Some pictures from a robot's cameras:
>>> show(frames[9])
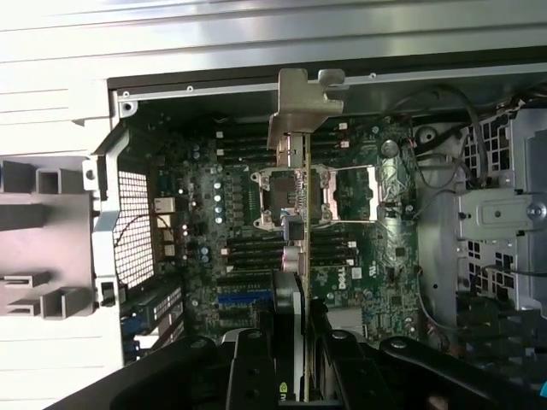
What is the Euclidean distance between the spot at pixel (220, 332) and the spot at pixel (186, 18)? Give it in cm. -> 39.4
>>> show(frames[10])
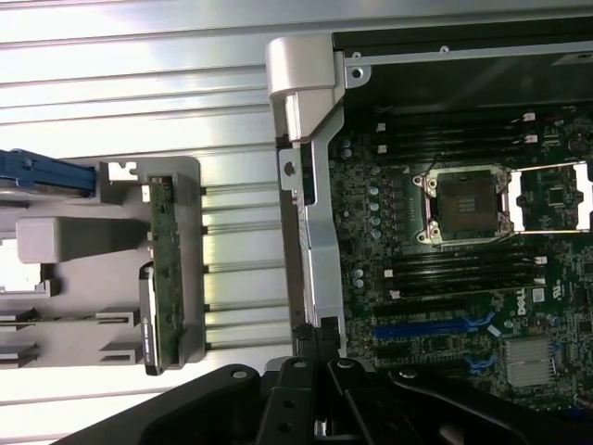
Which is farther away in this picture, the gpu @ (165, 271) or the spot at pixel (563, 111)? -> spot at pixel (563, 111)
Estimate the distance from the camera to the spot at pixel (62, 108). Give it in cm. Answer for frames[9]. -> 43.0
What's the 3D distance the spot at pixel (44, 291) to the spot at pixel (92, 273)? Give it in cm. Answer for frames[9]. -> 6.7
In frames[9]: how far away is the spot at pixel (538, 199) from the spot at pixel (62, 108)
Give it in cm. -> 54.9
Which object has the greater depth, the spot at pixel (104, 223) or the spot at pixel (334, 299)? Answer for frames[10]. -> spot at pixel (104, 223)
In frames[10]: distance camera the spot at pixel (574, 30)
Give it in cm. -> 20.3
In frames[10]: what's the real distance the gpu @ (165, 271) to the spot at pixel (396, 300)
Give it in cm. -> 21.5
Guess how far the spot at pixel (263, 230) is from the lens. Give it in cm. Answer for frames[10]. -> 37.0
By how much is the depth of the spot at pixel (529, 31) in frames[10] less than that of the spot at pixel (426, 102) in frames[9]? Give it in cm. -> 12.7
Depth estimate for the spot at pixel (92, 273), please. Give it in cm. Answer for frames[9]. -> 43.2
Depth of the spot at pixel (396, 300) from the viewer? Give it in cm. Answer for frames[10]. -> 35.3
